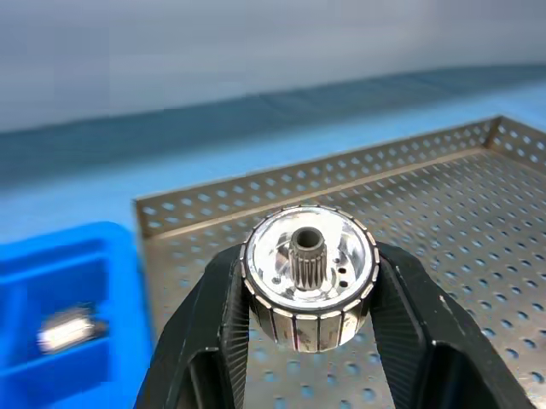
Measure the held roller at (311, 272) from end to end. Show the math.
Actual size ≈ 3.8 cm
Edge pixels: (298, 206), (327, 349)
Size in the image = √((327 - 298)² + (349 - 206)²) = 146 px
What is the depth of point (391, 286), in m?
0.075
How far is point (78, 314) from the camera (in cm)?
20.4
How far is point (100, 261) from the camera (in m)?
0.222
